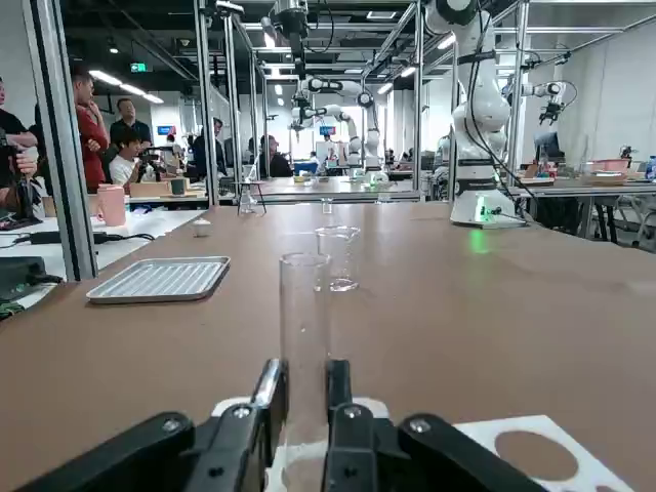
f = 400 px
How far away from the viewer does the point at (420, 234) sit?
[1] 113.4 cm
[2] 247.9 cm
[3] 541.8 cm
1
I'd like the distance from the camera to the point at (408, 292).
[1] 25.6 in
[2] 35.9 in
1
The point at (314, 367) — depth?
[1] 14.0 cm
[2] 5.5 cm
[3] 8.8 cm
1
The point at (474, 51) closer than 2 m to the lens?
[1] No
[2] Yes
2
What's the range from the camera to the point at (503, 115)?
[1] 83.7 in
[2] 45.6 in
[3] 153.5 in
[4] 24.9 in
2
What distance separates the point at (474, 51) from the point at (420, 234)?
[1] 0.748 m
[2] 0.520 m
2
